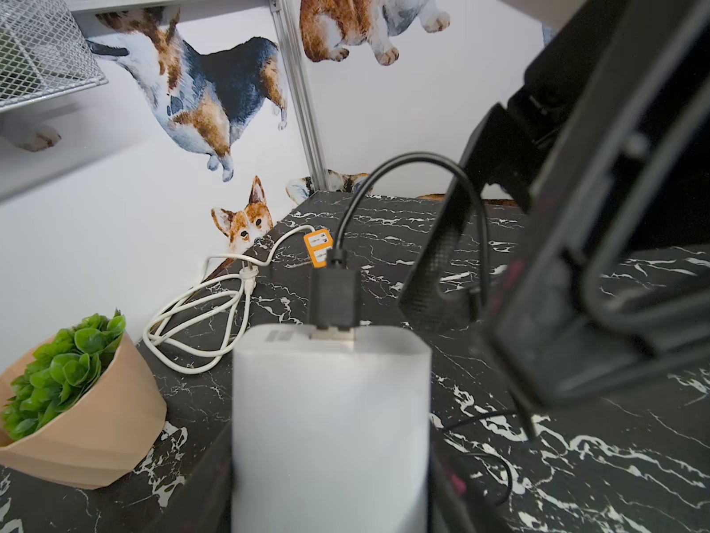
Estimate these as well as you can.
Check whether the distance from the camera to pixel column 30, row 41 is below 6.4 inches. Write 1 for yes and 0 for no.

0

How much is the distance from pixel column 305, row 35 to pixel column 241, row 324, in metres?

0.580 metres

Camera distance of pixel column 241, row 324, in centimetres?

45.2 centimetres

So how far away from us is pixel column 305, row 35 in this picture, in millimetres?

624 millimetres

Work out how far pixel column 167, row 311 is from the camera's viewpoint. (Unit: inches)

19.9 inches

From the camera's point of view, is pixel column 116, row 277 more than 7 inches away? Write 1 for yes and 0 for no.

1

